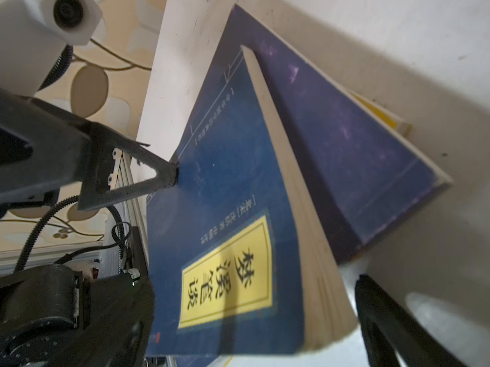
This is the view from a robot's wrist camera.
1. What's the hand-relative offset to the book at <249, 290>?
left: 1 millimetre, up: 10 millimetres and back: 7 millimetres
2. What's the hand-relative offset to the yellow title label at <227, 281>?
left: 10 millimetres, up: 1 millimetre and forward: 3 millimetres
